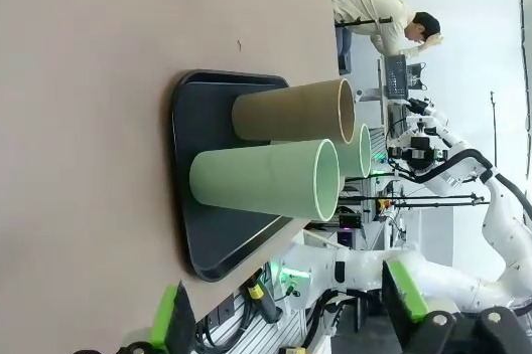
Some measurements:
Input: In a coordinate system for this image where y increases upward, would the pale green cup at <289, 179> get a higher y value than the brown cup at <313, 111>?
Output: No.
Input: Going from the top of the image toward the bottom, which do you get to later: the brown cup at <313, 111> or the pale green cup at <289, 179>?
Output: The pale green cup.
